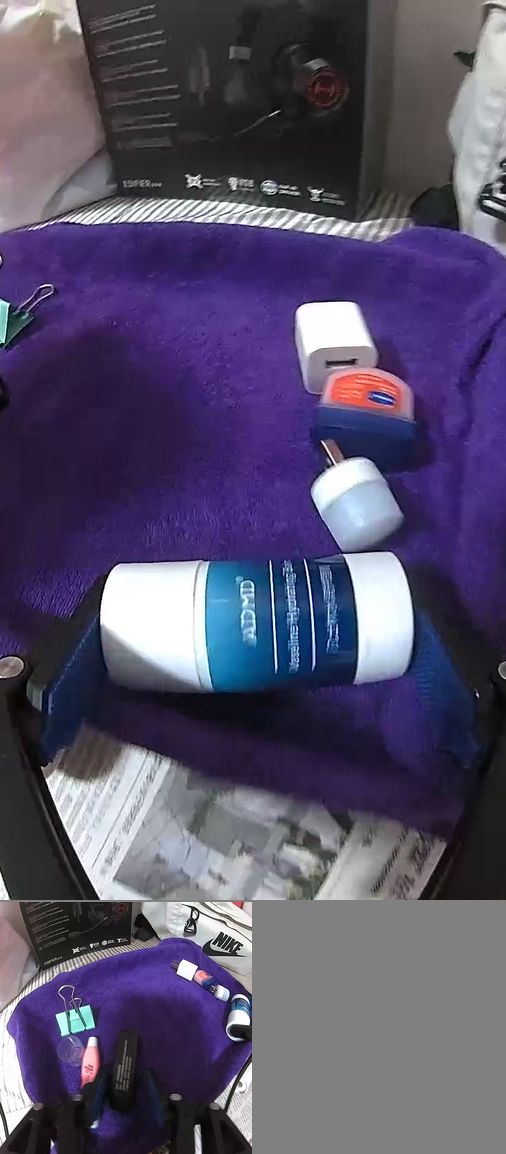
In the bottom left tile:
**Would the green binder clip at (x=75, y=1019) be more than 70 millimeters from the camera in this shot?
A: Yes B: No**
A

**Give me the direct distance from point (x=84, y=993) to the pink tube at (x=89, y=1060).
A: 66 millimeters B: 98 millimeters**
B

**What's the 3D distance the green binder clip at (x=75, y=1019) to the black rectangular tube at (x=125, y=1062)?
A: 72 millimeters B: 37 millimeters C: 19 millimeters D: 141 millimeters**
A

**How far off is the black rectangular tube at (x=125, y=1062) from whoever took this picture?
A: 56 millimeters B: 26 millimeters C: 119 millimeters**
C

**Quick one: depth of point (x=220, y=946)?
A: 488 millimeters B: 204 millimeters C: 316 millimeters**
B

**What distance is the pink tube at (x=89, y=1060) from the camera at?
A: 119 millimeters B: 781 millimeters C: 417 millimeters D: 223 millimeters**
A

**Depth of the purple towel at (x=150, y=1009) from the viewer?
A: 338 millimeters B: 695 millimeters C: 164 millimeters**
C

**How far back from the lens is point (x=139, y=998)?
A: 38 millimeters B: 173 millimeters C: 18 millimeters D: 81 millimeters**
B

